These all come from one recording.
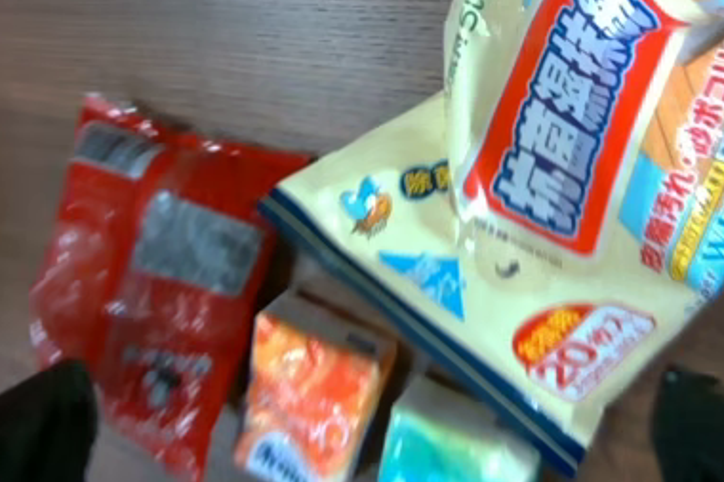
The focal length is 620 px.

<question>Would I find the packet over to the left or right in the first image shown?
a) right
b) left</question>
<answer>b)</answer>
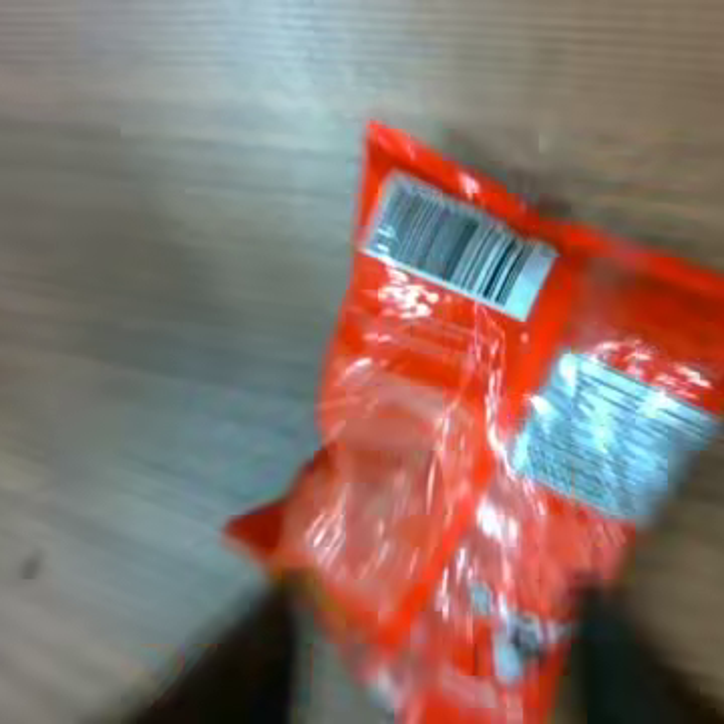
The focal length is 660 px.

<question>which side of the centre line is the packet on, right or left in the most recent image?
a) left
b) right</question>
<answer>b)</answer>
